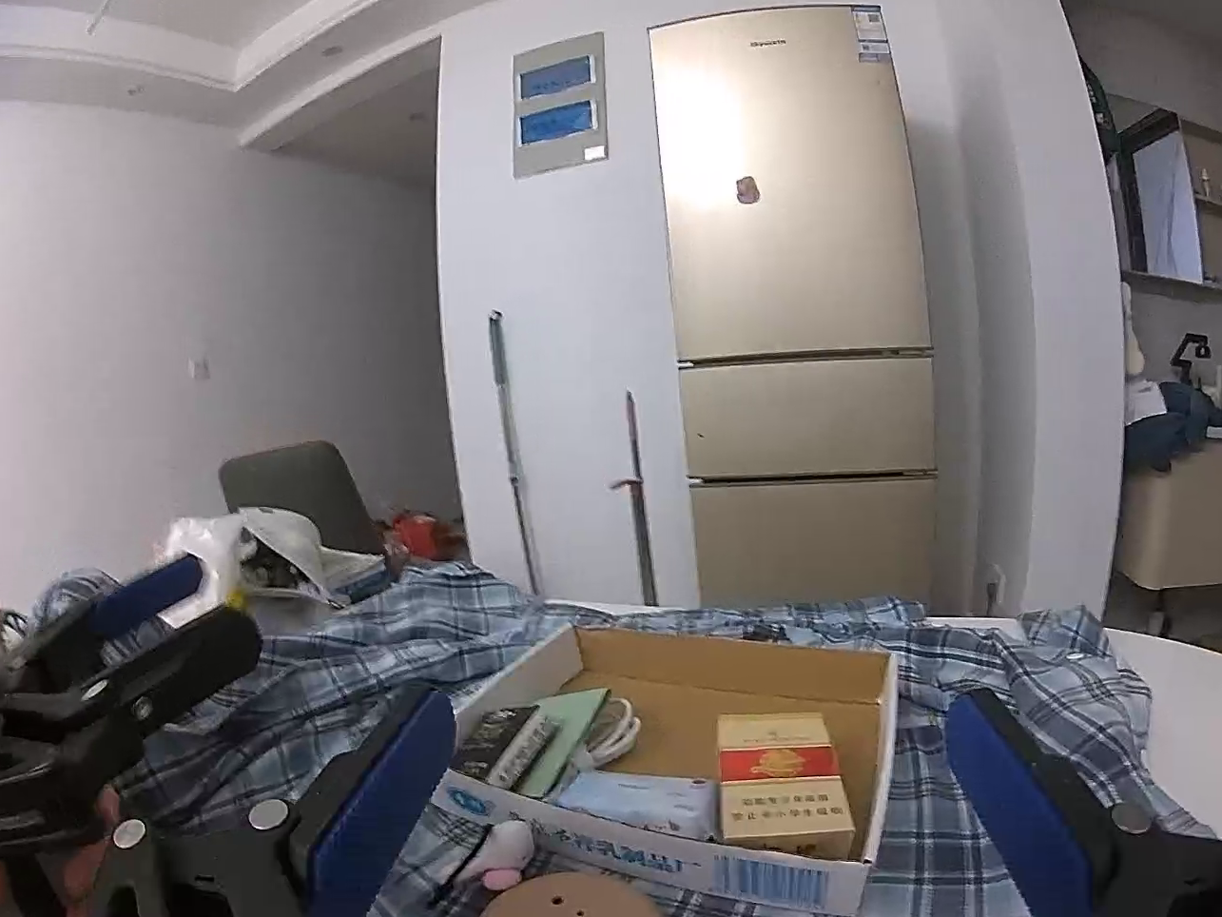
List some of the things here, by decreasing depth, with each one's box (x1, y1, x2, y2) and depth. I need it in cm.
- gold refrigerator: [651, 6, 936, 606], 111.9 cm
- cardboard box tray: [435, 625, 897, 915], 41.3 cm
- green notebook: [515, 688, 610, 799], 33.7 cm
- white cable: [572, 696, 642, 771], 33.6 cm
- tissue packet: [553, 771, 716, 840], 25.2 cm
- cigarette box: [717, 713, 855, 860], 24.1 cm

